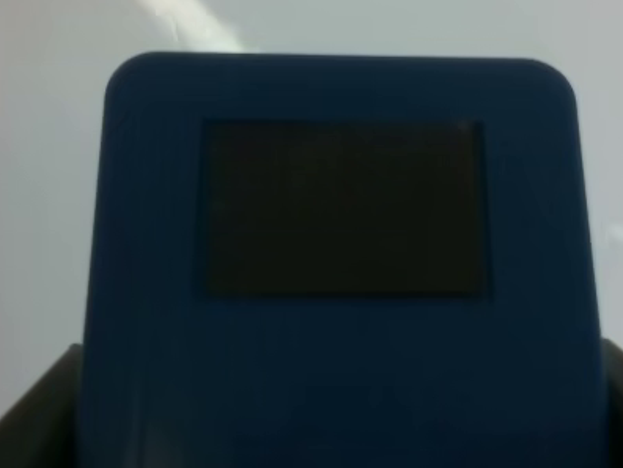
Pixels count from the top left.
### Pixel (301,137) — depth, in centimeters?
10.1

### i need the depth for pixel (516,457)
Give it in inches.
3.8

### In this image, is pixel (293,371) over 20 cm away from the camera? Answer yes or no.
No

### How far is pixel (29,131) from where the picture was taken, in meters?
0.285

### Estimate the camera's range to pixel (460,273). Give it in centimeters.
9.9

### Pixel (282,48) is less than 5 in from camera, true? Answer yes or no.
No

